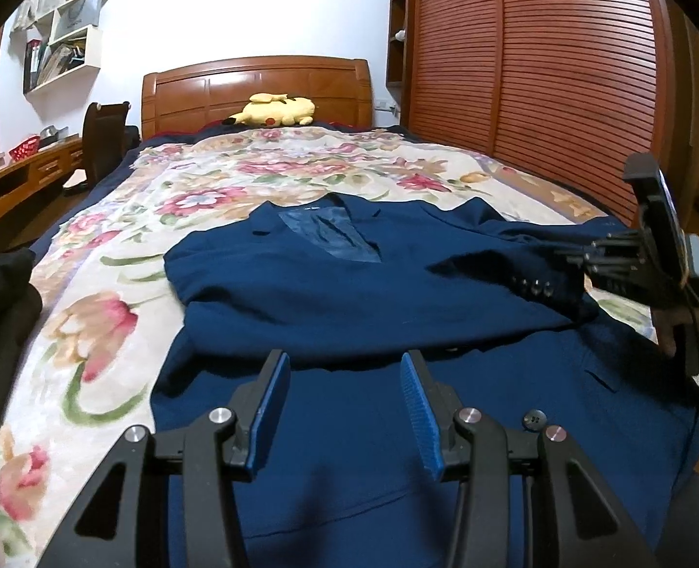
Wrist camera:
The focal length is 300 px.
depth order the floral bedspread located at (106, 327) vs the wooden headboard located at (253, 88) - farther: the wooden headboard
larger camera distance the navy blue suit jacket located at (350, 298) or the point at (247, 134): the point at (247, 134)
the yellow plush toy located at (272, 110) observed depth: 137 centimeters
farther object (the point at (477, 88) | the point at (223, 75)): the point at (223, 75)
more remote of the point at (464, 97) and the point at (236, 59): the point at (236, 59)
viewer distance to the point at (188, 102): 133 centimeters
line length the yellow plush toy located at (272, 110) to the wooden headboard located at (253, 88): 29 centimeters
